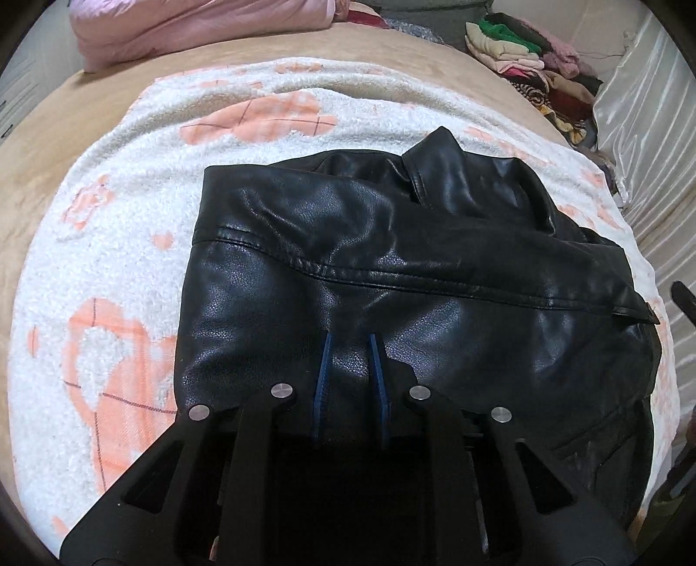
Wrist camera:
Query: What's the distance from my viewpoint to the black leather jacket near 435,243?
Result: 137 millimeters
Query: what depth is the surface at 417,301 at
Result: 129 millimeters
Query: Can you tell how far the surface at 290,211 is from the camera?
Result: 128 millimeters
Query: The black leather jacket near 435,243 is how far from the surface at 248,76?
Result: 316 millimeters
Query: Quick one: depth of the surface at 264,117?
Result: 208 millimeters
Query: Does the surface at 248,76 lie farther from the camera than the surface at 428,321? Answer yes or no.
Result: yes
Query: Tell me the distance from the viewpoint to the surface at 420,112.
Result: 285 millimeters
